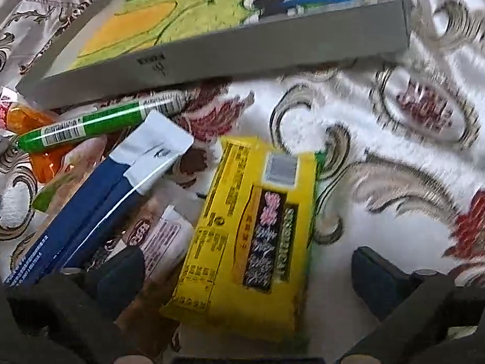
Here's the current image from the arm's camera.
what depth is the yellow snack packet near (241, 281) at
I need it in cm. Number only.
15.2
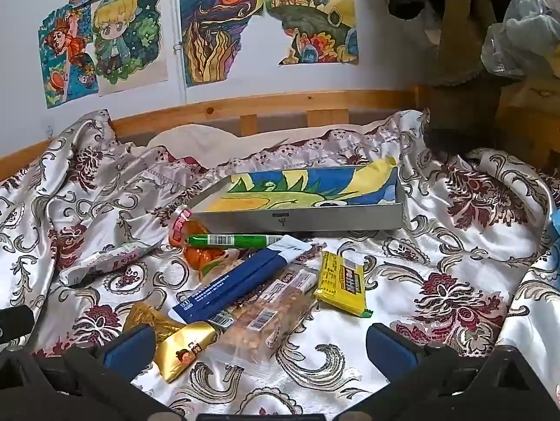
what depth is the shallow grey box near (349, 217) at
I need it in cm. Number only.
41.9
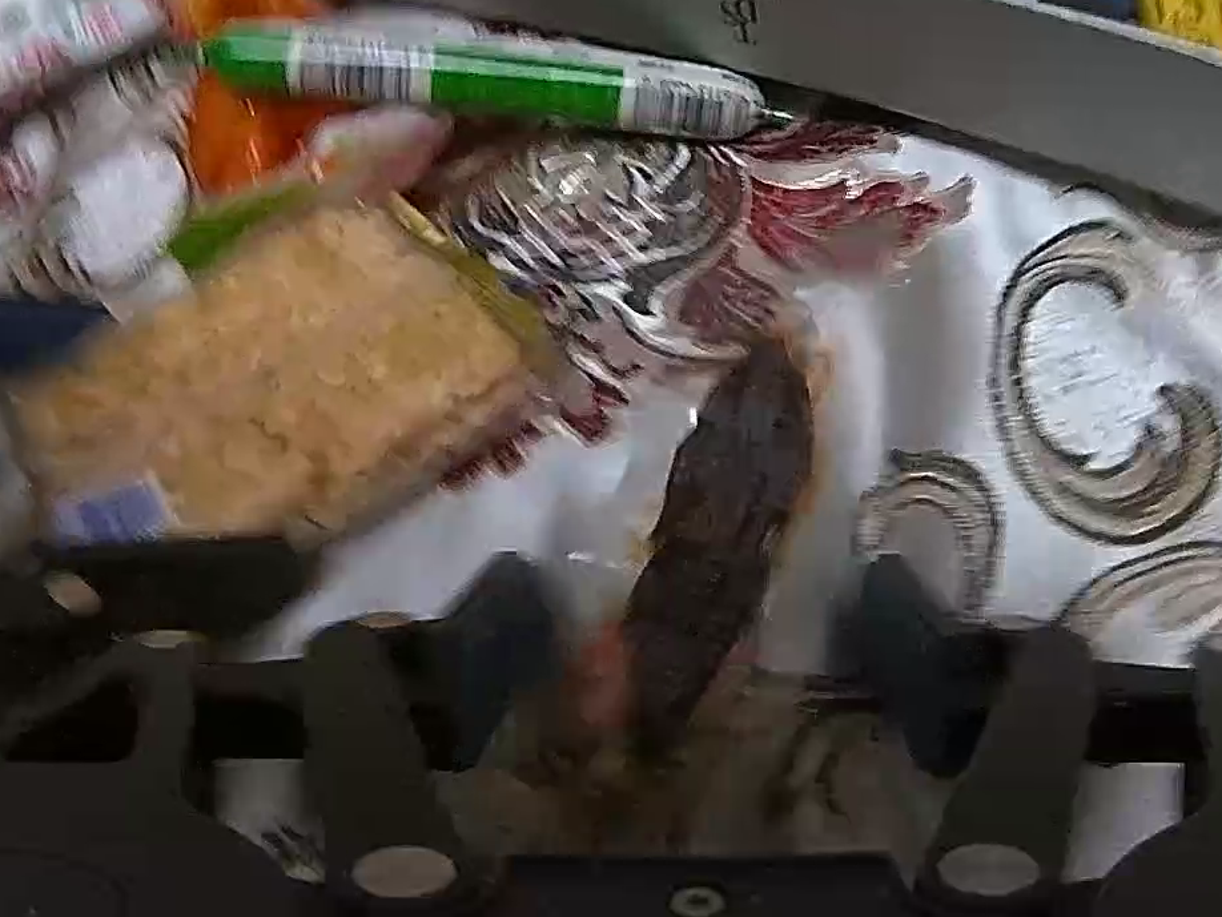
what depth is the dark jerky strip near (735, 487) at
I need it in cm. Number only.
16.8
